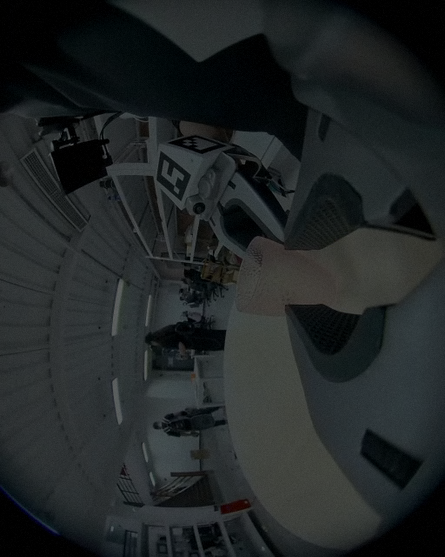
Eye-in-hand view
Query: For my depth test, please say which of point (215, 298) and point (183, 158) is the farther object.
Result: point (215, 298)
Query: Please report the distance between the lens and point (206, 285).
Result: 12.0 ft
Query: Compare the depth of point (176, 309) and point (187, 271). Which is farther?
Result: point (176, 309)
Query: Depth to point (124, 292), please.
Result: 11.3 ft
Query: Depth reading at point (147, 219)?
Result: 6.6 ft
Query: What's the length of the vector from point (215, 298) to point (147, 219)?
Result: 11.0 ft
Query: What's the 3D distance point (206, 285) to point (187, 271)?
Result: 2.2 ft
